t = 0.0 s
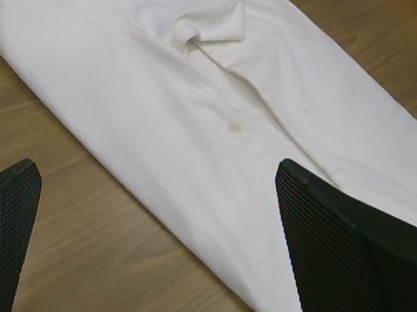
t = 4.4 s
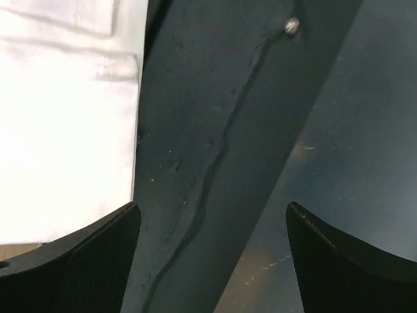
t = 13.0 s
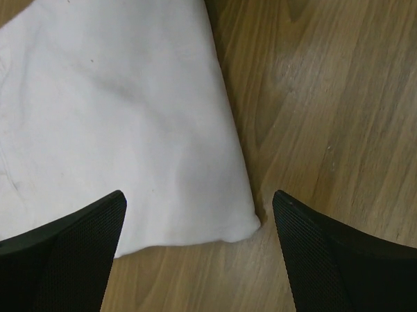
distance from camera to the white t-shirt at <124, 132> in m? The white t-shirt at <124, 132> sits about 0.218 metres away.
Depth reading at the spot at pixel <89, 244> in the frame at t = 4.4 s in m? I'd estimate 0.097 metres.
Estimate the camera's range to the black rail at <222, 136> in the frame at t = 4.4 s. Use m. The black rail at <222, 136> in the frame at t = 4.4 s sits about 0.211 metres away.
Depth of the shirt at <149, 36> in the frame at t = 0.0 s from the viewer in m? It's about 0.365 metres away.
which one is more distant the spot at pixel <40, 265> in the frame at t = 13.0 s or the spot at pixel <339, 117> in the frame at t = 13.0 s The spot at pixel <339, 117> in the frame at t = 13.0 s sits farther back.
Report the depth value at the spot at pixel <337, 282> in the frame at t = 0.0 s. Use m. The camera is 0.102 metres from the spot at pixel <337, 282> in the frame at t = 0.0 s.
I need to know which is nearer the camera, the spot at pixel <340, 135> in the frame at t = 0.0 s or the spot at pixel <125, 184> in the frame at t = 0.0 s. The spot at pixel <125, 184> in the frame at t = 0.0 s sits closer.
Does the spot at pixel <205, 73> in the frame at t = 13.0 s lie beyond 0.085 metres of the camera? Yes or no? Yes
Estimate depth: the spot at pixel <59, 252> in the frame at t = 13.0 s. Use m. Roughly 0.085 metres.
